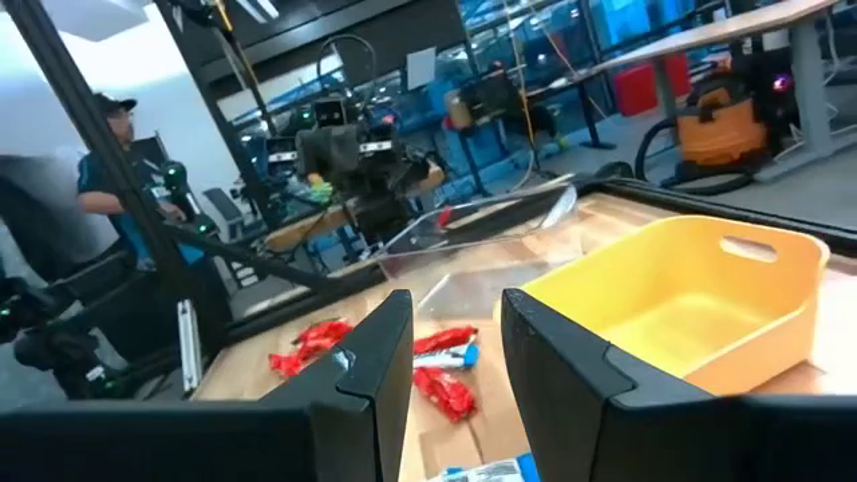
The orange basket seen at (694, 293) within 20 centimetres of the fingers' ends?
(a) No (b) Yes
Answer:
a
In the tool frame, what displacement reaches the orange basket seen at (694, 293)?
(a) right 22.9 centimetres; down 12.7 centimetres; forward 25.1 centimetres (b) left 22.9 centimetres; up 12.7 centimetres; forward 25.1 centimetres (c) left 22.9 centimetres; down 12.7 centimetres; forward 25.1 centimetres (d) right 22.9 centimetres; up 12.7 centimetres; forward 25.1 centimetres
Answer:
a
